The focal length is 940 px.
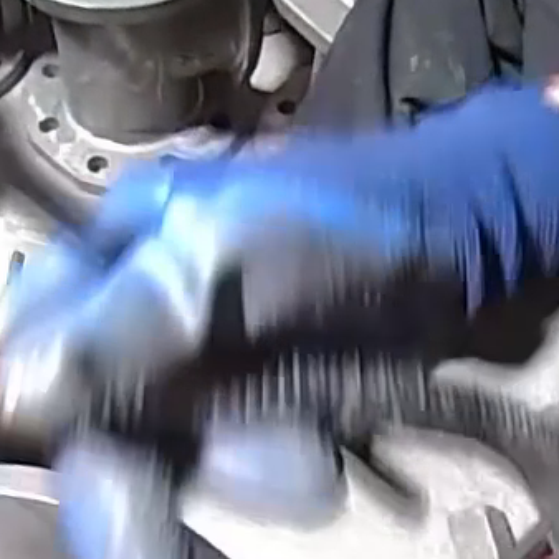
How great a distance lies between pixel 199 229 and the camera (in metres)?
0.212

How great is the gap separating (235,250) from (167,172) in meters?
0.041

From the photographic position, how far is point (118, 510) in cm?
21.4

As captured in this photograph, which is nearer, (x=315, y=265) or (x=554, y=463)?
(x=315, y=265)

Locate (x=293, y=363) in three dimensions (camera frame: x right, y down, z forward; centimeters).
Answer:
(0.3, 2.0, 23.1)

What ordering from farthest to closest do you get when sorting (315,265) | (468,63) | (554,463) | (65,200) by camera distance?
(65,200), (468,63), (554,463), (315,265)

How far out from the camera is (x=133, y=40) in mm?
686

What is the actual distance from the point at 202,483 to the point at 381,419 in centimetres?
4.8

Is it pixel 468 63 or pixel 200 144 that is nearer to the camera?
pixel 468 63

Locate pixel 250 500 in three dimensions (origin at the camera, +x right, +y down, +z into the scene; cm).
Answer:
(-0.7, 5.3, 22.5)

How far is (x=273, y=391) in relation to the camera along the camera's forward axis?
9.01 inches

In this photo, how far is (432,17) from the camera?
47.1 centimetres

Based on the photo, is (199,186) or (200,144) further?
(200,144)

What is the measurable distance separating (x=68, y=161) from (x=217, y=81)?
0.145 metres

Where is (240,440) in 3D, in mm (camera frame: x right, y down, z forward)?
(-9, 39, 227)

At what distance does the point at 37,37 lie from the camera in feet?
2.678

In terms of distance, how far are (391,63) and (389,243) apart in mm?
300

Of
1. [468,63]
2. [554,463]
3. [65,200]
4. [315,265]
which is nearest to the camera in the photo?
[315,265]

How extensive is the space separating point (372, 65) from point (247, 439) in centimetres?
32.0

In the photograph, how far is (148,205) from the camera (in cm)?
22.7

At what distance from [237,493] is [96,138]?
0.605 m

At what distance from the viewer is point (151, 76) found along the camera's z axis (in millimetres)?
735

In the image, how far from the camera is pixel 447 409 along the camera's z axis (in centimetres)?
25.3
